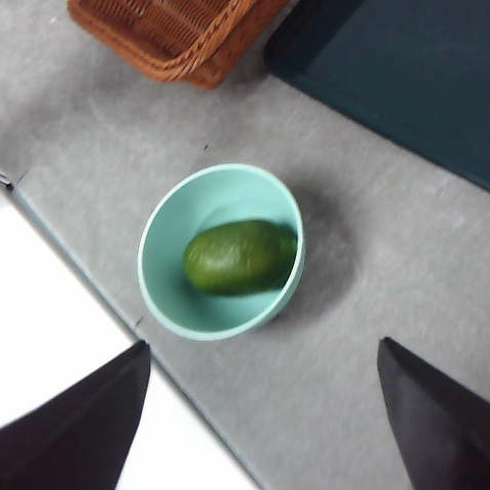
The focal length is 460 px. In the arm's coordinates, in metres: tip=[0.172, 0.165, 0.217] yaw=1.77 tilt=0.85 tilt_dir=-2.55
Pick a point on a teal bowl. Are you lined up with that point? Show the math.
Teal bowl: pixel (226, 193)
Where the gripper would land if lowered vertically: (382, 403)
Offset right in the image ≈ -0.097 m
Offset up in the image ≈ 0.148 m
Image right, in the arm's axes = (cos(yaw), sin(yaw)) = (cos(1.77), sin(1.77)) = (-0.198, 0.980)
Image up, in the arm's axes = (-sin(yaw), cos(yaw)) = (-0.980, -0.198)
Move = offset right × image right + offset up × image up = -0.097 × (-0.198, 0.980) + 0.148 × (-0.980, -0.198) = (-0.126, -0.124) m
New position = tip + move = (0.172, 0.165) + (-0.126, -0.124) = (0.046, 0.041) m
Distance to move = √((-0.126)² + (-0.124)²) = 0.177 m
Lined up (within 0.02 m)? 0.177 ≥ 0.02, so no
